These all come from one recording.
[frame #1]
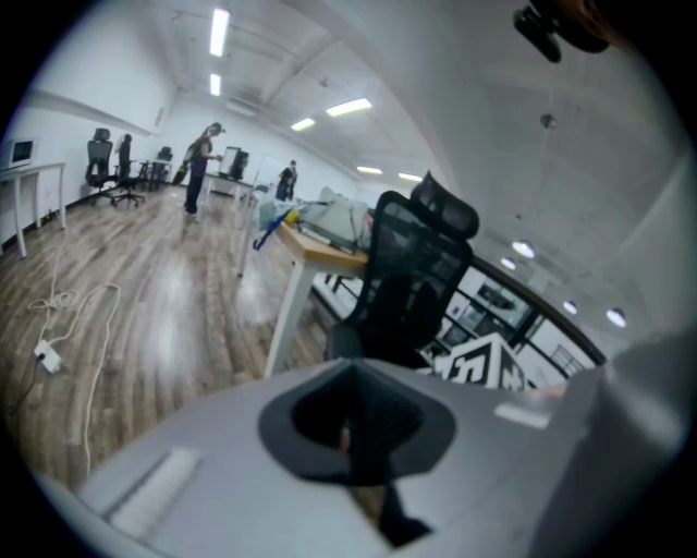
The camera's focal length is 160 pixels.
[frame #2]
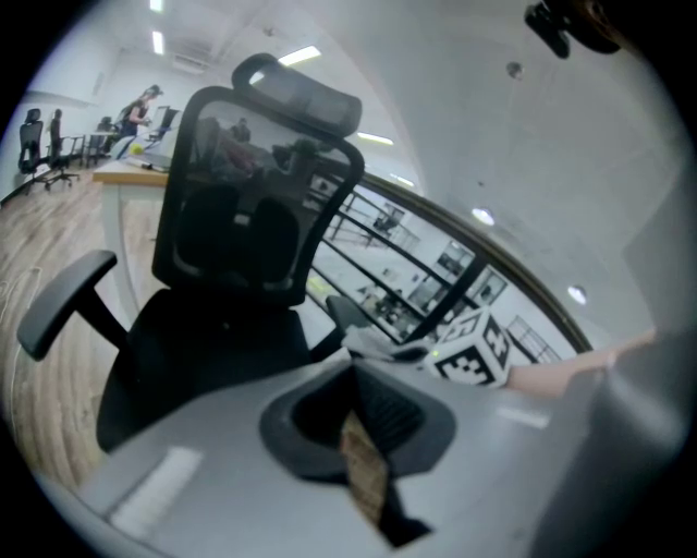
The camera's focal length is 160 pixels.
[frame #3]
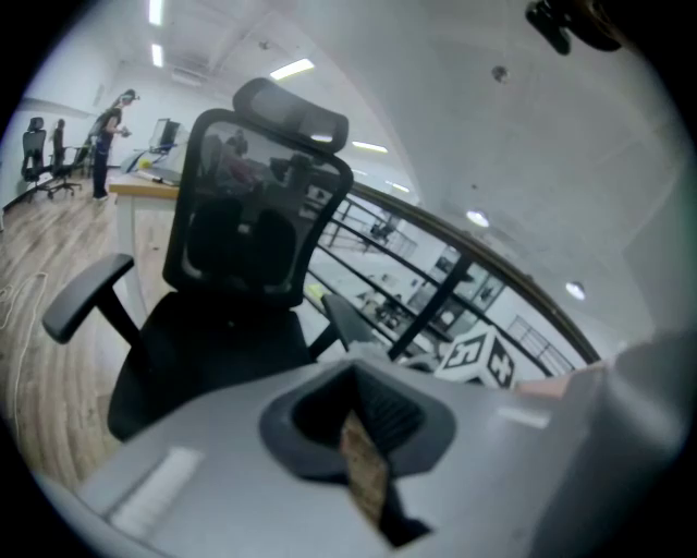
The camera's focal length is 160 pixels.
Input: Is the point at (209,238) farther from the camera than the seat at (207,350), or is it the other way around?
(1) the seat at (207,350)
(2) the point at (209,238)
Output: 2
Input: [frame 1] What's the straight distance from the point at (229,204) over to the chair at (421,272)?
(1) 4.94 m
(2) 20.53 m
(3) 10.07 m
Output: 1
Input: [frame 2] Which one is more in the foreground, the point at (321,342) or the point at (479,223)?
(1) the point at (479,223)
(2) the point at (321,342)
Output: 2
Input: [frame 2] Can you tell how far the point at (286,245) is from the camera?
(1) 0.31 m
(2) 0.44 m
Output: 2
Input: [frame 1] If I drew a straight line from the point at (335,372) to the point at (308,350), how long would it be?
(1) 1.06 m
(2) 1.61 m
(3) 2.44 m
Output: 1
